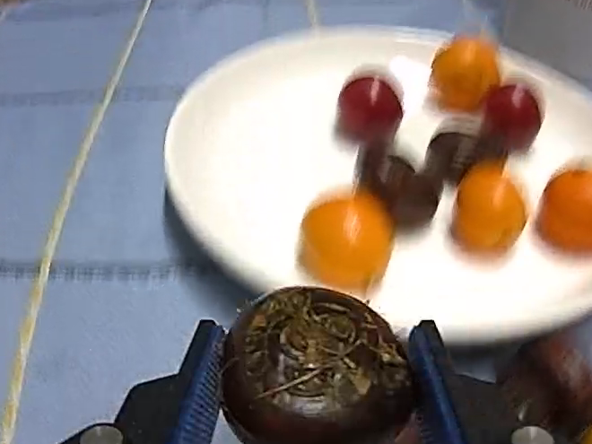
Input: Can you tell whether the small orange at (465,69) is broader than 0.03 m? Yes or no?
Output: yes
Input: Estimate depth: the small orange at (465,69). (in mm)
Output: ~322 mm
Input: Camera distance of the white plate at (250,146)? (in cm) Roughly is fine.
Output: ~30 cm
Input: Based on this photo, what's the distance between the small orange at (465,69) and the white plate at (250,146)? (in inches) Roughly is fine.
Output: ~5 in
